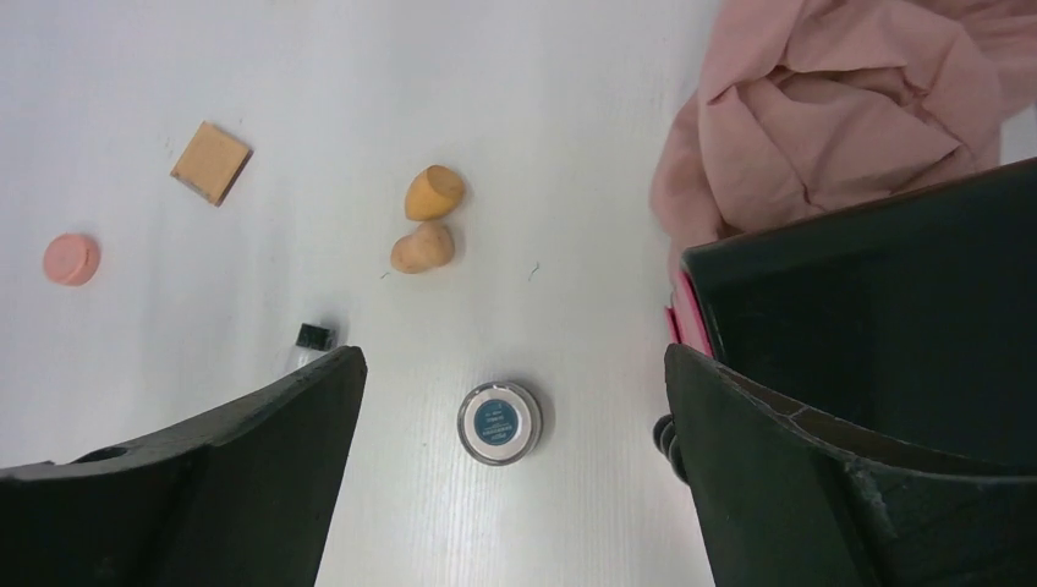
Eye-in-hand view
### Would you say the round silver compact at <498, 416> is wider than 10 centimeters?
No.

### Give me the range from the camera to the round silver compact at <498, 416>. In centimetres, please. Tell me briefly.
Looks like 40.6 centimeters.

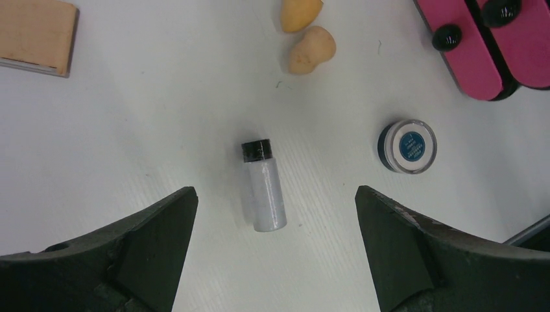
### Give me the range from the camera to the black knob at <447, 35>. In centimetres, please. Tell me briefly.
Looks like 31.7 centimeters.

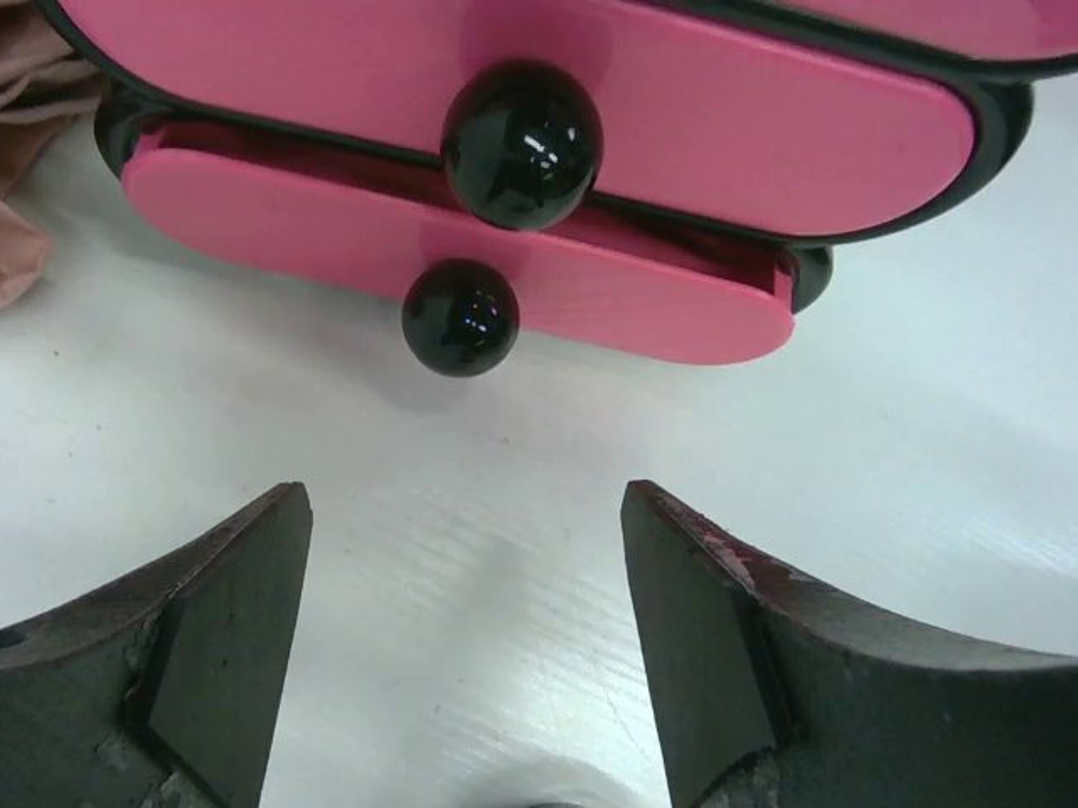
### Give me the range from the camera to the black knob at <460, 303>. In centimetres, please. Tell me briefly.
Looks like 17.6 centimeters.

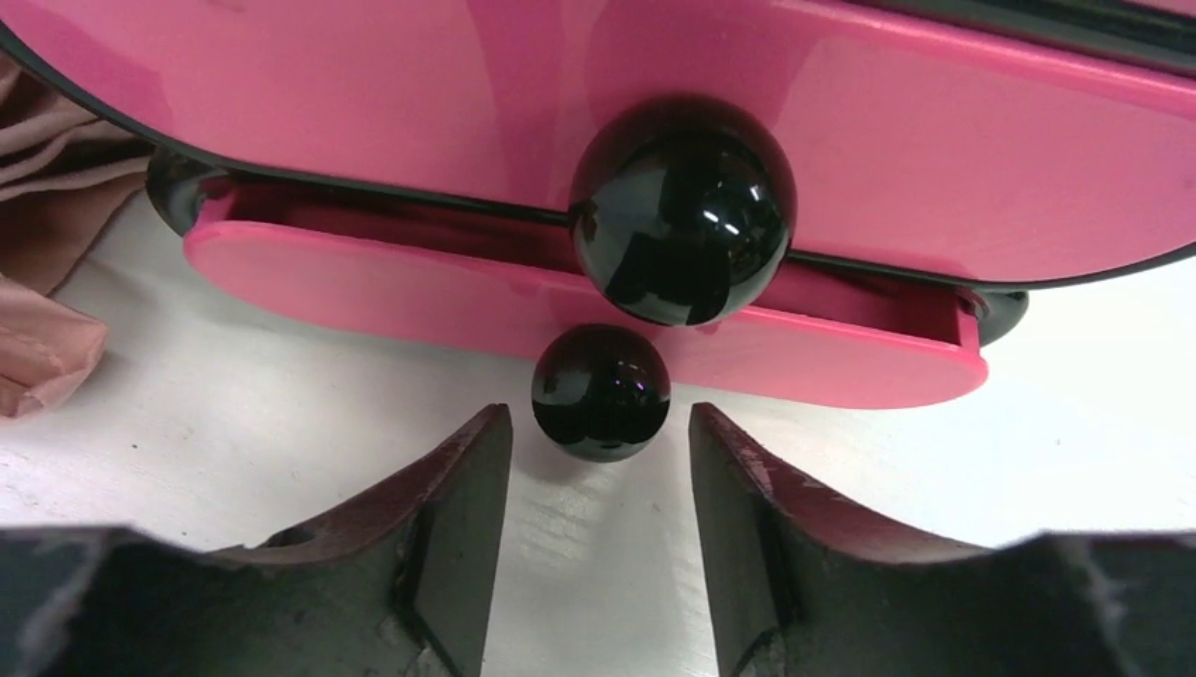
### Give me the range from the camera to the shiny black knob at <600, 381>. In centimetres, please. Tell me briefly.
Looks like 11.9 centimeters.

